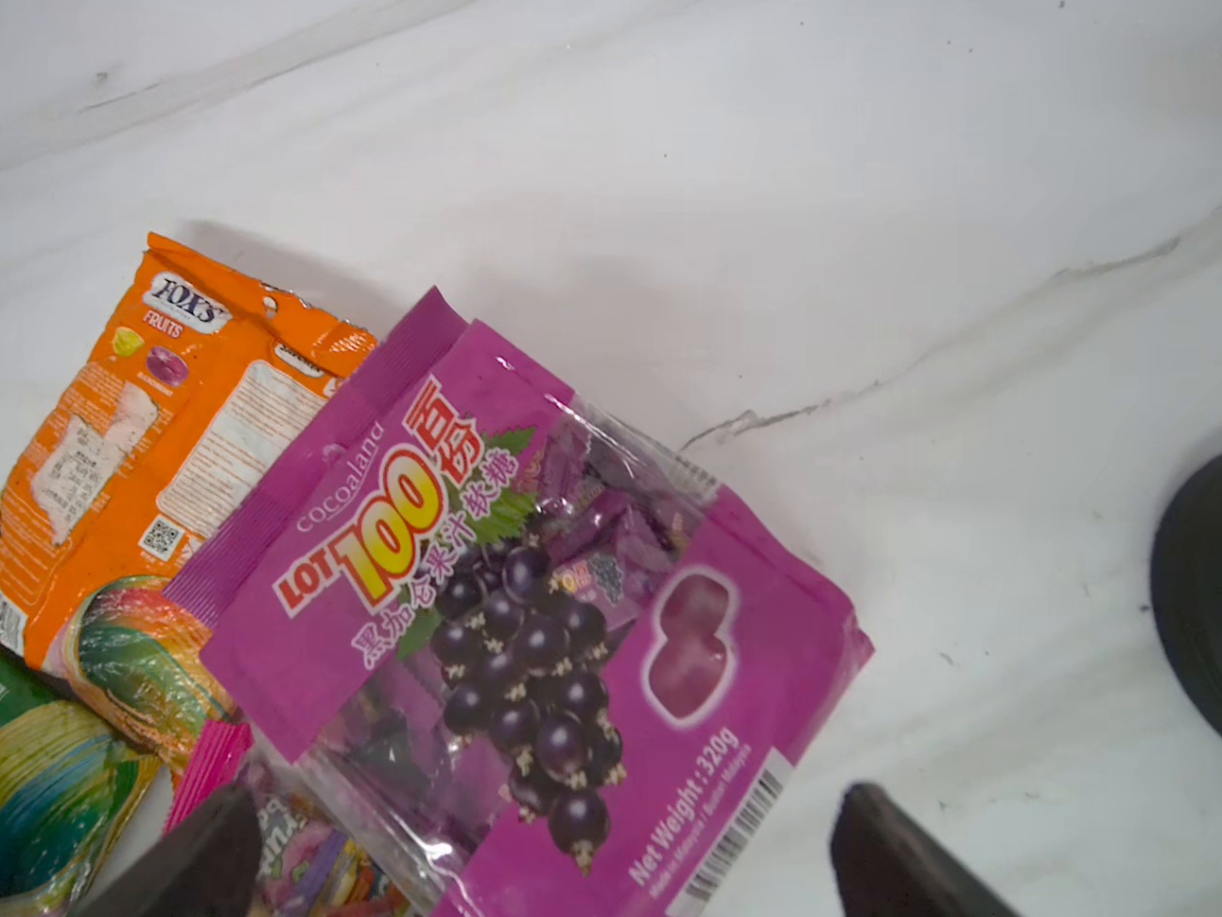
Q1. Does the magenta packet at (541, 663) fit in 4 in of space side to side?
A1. No.

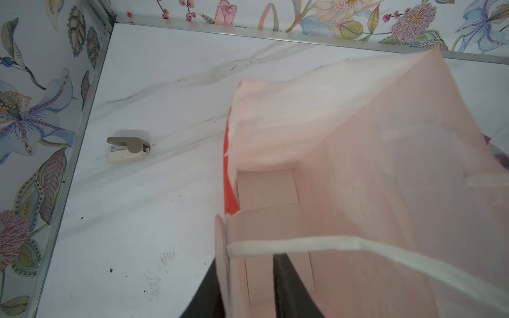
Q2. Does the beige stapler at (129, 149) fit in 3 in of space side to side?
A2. Yes.

